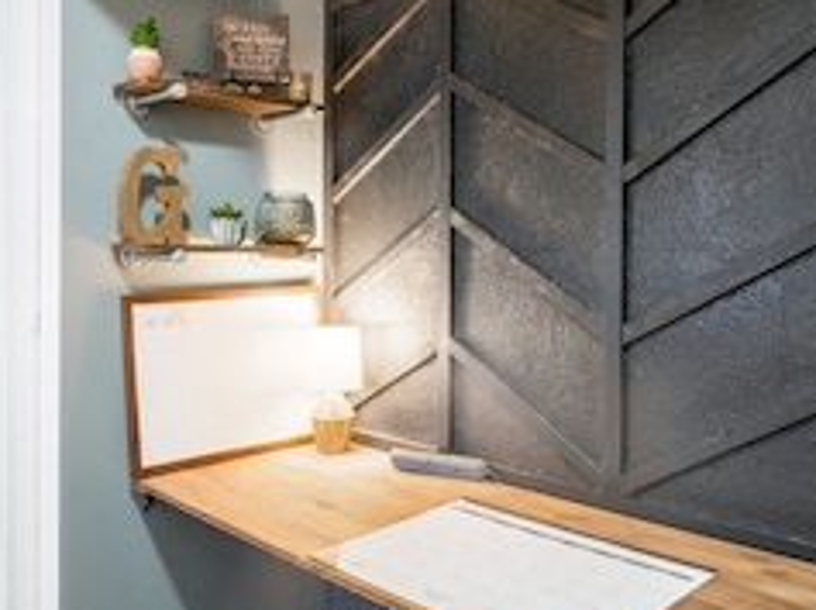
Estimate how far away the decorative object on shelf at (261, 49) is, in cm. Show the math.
Endpoints: (213, 49), (292, 49)
Actual size: about 19.4 cm
Apparent size = 292 - 213 = 79 px
Focal length: about 830 px
Depth = focal length * actual size / apparent size = 830 * 19.4 / 79 = 203.8 cm
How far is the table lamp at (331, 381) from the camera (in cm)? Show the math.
Endpoints: (334, 324), (334, 454)
Actual size: about 34.5 cm
Apparent size = 454 - 324 = 130 px
Depth = focal length * actual size / apparent size = 830 * 34.5 / 130 = 220.3 cm
